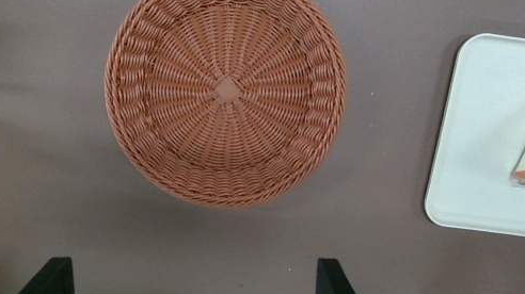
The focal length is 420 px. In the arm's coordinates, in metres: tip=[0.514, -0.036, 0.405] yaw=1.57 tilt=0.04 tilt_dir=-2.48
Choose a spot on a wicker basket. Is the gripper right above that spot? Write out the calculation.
Wicker basket: at (224, 70)
Going straight down, the gripper lands at: (225, 131)
Error right in the picture ≈ 0.000 m
Error up in the picture ≈ 0.080 m
Picture right, in the arm's axes = (cos(yaw), sin(yaw)) = (cos(1.57), sin(1.57)) = (0.001, 1.000)
Picture up, in the arm's axes = (-sin(yaw), cos(yaw)) = (-1.000, 0.001)
Move = error right × picture right + error up × picture up = 0.000 × (0.001, 1.000) + 0.080 × (-1.000, 0.001) = (-0.080, 0.000) m
Goal = tip + move = (0.514, -0.036) + (-0.080, 0.000) = (0.434, -0.036) m
Length of the move = √((-0.080)² + 0.000²) = 0.080 m
Lined up (within 0.02 m)? 0.080 ≥ 0.02, so no
